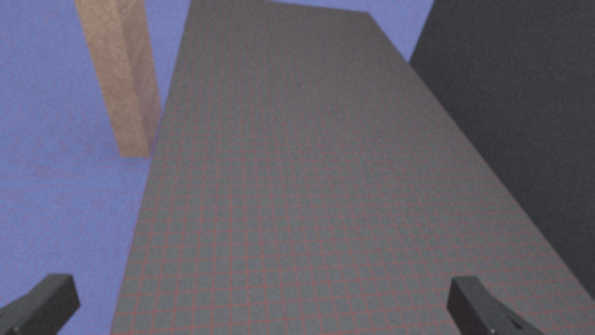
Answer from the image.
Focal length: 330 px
closer one? the spot at pixel [300, 77] / the spot at pixel [29, 145]
Answer: spot at pixel [300, 77]
From the camera, how far is the spot at pixel [145, 197]? (Unit: cm) Number only.
Answer: 39.5
Could you work out the distance between the spot at pixel [300, 77] and the spot at pixel [401, 57]? (Unit: cm) Number only.
Answer: 30.5
Who's closer to the camera, the spot at pixel [3, 81] or the spot at pixel [278, 137]?
Answer: spot at pixel [278, 137]
